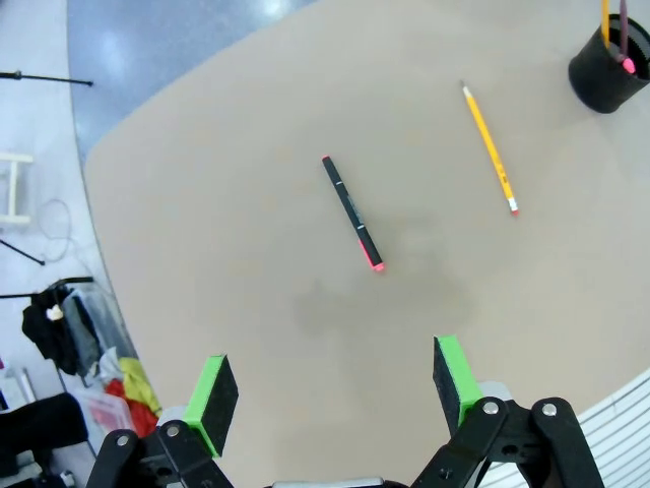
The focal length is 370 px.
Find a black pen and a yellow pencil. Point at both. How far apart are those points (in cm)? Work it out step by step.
Black pen: pixel (354, 212), depth ≈ 38.2 cm
Yellow pencil: pixel (490, 149), depth ≈ 35.8 cm
Gap across the image ≈ 16.0 cm
Depth gap = 38.2 - 35.8 = 2.4 cm
Distance = sqrt(gap across the image^2 + depth gap^2) = sqrt(16.0^2 + 2.4^2) = 16.2 cm
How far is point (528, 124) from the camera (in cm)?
35.3
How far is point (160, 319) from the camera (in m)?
0.440
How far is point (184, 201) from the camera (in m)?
0.433
